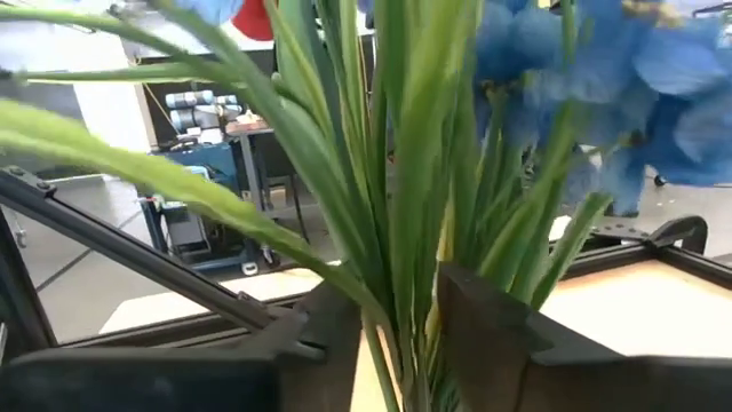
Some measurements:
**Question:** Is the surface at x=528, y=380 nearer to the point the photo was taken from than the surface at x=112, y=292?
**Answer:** yes

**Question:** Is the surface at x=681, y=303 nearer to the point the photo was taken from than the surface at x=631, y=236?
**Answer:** yes

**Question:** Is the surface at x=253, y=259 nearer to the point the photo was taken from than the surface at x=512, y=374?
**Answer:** no

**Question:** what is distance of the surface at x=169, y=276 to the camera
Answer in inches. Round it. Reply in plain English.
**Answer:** Maybe 14 inches.

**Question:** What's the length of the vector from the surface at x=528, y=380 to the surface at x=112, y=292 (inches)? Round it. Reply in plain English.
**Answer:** Somewhere around 114 inches.

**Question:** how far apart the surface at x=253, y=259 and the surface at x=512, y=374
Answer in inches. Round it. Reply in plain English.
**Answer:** ~98 inches

